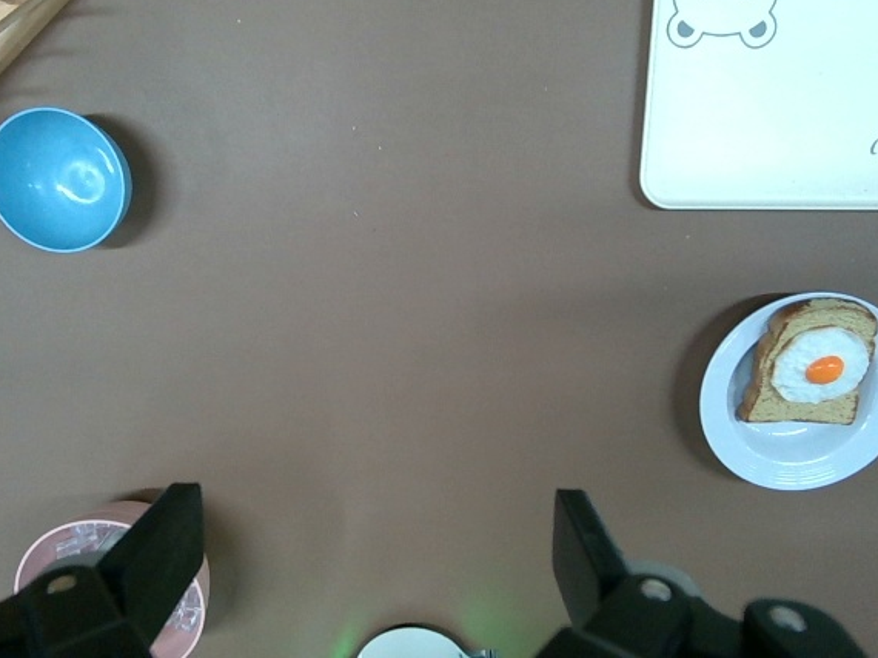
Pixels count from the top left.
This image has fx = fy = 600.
**How broad is the egg slice?**
91 mm

**What's the distance to the egg slice from the camera position?**
593 mm

**Distance, the plate at (787, 456) to the egg slice at (821, 364)?**
118 mm

